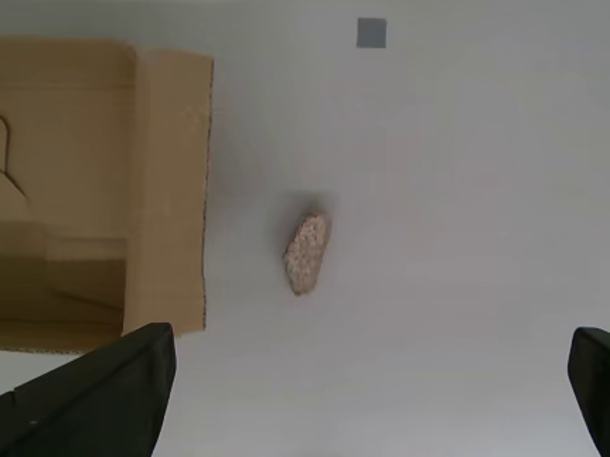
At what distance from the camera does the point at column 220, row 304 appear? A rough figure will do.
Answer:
46 centimeters
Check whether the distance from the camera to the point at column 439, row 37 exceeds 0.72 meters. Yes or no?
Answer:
no
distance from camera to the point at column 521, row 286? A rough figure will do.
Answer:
46 centimeters
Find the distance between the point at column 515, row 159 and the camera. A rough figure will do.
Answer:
46 centimeters
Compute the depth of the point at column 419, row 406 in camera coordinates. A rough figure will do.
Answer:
45 centimeters
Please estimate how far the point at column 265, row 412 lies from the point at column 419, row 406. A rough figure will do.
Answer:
13 centimeters
